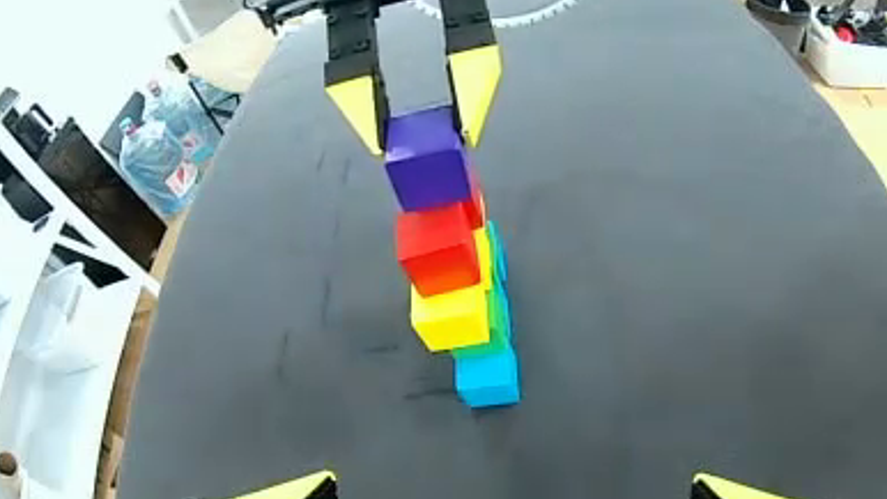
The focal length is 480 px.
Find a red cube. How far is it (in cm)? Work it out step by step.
Location: (435, 254)
Edge pixels: (396, 248), (474, 248)
Span in pixels = 474 − 396 = 78 px
Actual span ≈ 3.4 cm
Depth = focal length × actual span ÷ span in pixels = 480 × 3.4 ÷ 78 = 20.9 cm
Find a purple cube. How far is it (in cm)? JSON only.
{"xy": [426, 150], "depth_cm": 17.9}
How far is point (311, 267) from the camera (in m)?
0.371
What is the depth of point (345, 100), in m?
0.182
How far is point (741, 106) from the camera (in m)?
0.381
